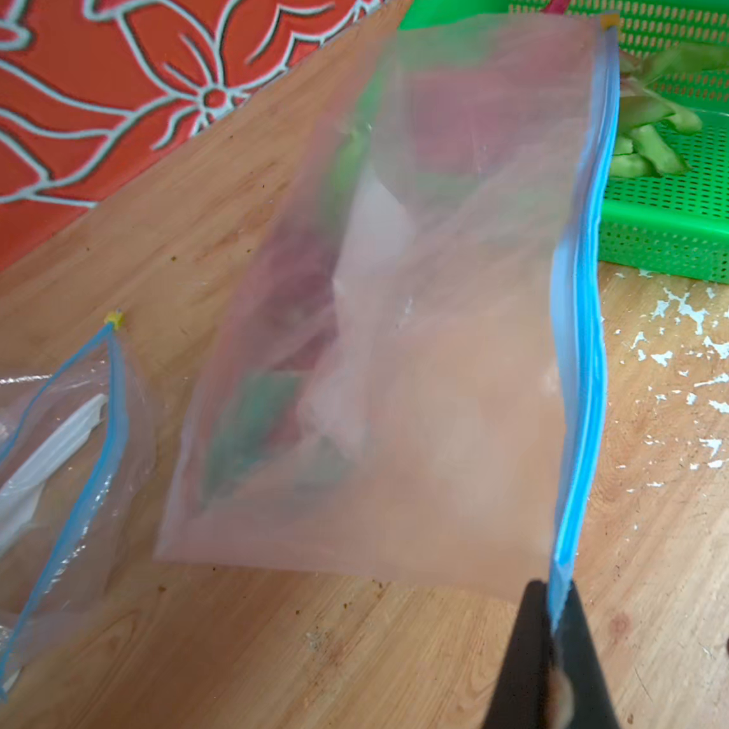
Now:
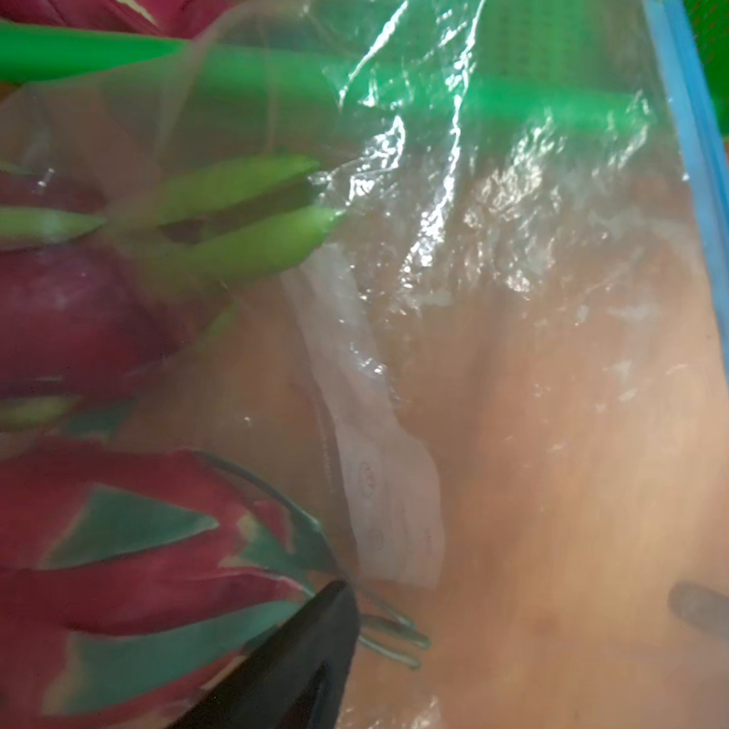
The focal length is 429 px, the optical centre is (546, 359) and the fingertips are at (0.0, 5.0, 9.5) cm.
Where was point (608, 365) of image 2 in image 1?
[704, 438]
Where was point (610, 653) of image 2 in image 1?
[670, 669]
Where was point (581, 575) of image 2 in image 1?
[657, 591]
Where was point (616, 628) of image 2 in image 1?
[678, 649]
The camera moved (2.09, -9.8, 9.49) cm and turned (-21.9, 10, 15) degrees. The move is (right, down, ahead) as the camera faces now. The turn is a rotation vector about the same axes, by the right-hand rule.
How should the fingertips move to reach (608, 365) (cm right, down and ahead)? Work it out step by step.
Match in image 1: (704, 438)
Lens distortion: small
Without the rotation = (704, 438) rotated by (21.9, -10, -15) degrees = (619, 240)
Shift in y = 240 − 365 = -125 px
Pixels from centre = 240 − 359 = -119 px
Depth = (focal length × move down − pixels from centre × move ahead) ÷ shift = (429 × (-9.8) − (-119) × 9.49) ÷ (-125) = (-4204.2 − (-1129.31)) ÷ (-125) = -3074.89 ÷ (-125) = 24.6 cm
Right of the camera = (x − centre x) × depth ÷ focal length = (608 − 546) × 24.6 ÷ 429 = 3.6 cm
Down from the camera = (y − centre y) × depth ÷ focal length = (365 − 359) × 24.6 ÷ 429 = 0.3 cm
From the fingertips = (right, down, depth) − fingertips = (3.6, 0.3, 24.6) − (0.0, 5.0, 9.5) = (3.6, -4.7, 15.1) cm
If I closed now, would that point be between the fingertips? no
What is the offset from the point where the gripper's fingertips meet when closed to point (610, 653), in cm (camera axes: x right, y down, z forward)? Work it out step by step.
Match in image 1: (670, 669)
Lens distortion: small
Without the rotation = (670, 669) rotated by (21.9, -10, -15) degrees = (622, 436)
Shift in y = 436 − 653 = -217 px
Pixels from centre = 436 − 359 = 77 px
Depth = (focal length × move down − pixels from centre × move ahead) ÷ shift = (429 × (-9.8) − 77 × 9.49) ÷ (-217) = (-4204.2 − 730.73) ÷ (-217) = -4934.93 ÷ (-217) = 22.7 cm
Right of the camera ≈ 3.4 cm
Down from the camera ≈ 14.6 cm
From the fingertips = (right, down, depth) − fingertips = (3.4, 14.6, 22.7) − (0.0, 5.0, 9.5) = (3.4, 9.6, 13.2) cm
If I closed now, would that point be between the fingertips? no
